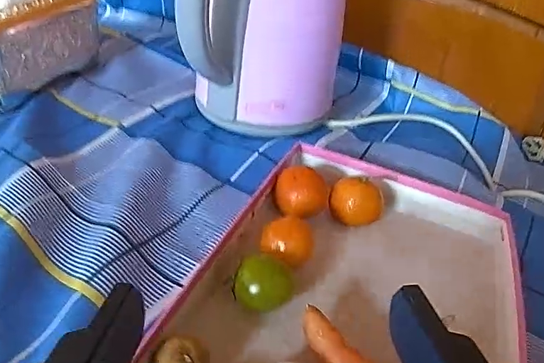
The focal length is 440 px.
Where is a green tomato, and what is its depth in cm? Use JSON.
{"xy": [263, 282], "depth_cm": 23.4}
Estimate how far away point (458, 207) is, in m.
0.327
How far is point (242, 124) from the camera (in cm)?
40.9
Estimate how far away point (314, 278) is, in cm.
27.4
